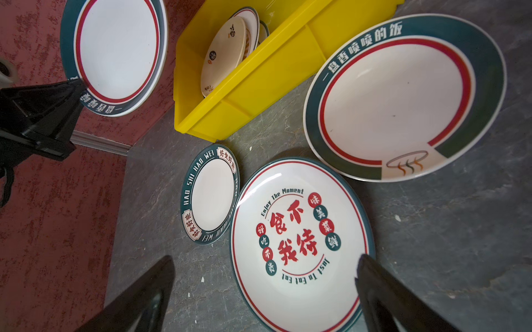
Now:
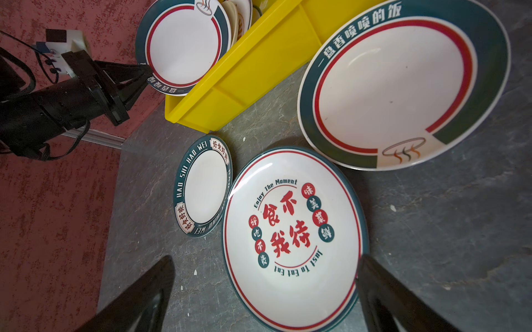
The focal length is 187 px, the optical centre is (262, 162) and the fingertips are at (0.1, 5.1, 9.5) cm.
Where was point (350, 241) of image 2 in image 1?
[357, 250]
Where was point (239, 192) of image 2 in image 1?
[247, 201]
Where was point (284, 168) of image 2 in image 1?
[291, 177]
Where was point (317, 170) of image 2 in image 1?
[323, 181]
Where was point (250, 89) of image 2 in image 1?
[257, 101]
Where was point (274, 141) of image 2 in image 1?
[280, 151]
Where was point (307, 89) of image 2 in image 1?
[312, 102]
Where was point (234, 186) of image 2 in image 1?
[242, 195]
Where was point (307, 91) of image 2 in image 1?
[312, 103]
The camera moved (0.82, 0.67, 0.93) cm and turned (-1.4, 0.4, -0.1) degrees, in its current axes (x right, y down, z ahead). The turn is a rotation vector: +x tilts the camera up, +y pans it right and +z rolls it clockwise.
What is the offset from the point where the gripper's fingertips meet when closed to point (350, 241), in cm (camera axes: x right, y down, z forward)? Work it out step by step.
In image 1: (357, 250)
Lens distortion: small
Without the rotation = (357, 250) rotated by (1.4, -0.4, 0.1) degrees = (354, 244)
Parallax in x = 354 - 350 = 4 px, too small to triangulate
Depth: about 18.2 cm
Right of the camera: about 8.6 cm
Down from the camera: about 7.2 cm
From the fingertips = (right, down, depth) - fingertips = (8.6, 7.2, 18.2) - (0.1, 5.1, 9.5) = (8.5, 2.1, 8.7) cm
Would closing now pinch that exact spot? no
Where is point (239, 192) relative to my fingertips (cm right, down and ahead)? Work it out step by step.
In image 1: (247, 201)
Lens distortion: small
Without the rotation = (247, 201) rotated by (1.4, -0.4, 0.1) degrees = (246, 196)
Parallax in x = 246 - 239 = 7 px, too small to triangulate
Depth: about 27.9 cm
Right of the camera: about -3.5 cm
Down from the camera: about 4.2 cm
From the fingertips = (right, down, depth) - fingertips = (-3.5, 4.2, 27.9) - (0.1, 5.1, 9.5) = (-3.6, -0.9, 18.4) cm
Would closing now pinch that exact spot? no
